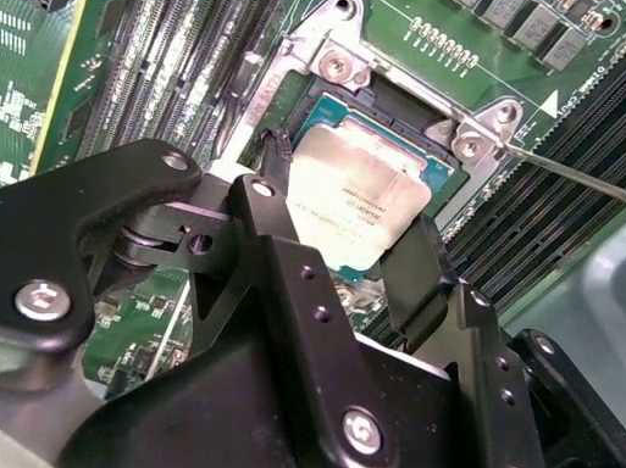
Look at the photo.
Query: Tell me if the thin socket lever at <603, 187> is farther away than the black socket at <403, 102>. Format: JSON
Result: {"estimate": false}
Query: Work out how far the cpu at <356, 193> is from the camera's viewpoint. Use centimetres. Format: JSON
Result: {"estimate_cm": 15.0}
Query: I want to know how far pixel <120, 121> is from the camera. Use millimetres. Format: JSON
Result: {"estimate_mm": 141}
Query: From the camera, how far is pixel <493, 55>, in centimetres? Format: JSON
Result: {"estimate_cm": 13.3}
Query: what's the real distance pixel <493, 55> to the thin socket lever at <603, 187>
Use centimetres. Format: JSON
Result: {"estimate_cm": 4.8}
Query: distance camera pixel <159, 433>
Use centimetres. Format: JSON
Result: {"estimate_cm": 5.7}
